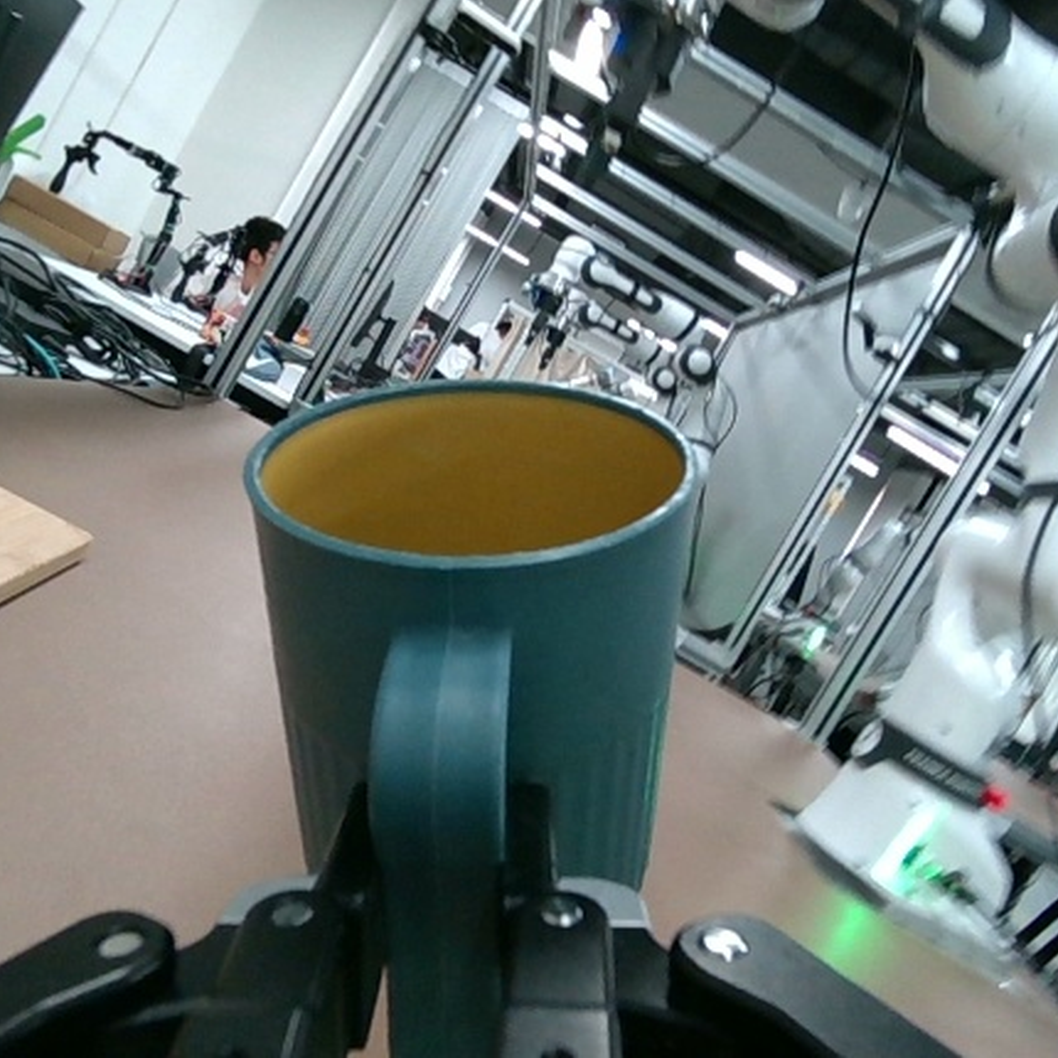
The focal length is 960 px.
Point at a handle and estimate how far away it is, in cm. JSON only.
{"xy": [441, 714], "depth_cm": 12.0}
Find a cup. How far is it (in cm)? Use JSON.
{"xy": [476, 645], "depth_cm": 12.8}
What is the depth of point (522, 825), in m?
0.144
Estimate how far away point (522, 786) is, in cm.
14.2
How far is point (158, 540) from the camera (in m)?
0.722
